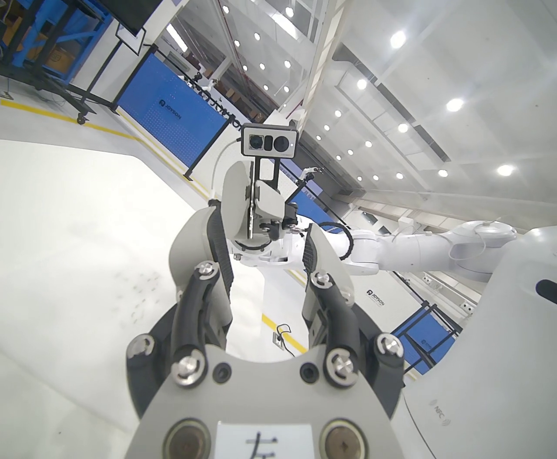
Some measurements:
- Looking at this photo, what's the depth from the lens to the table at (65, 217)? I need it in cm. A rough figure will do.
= 30
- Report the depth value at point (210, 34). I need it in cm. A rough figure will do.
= 542
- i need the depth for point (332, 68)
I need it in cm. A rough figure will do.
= 411
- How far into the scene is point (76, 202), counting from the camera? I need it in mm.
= 339
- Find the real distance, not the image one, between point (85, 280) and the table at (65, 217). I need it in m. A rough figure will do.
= 0.12
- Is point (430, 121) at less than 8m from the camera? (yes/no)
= yes
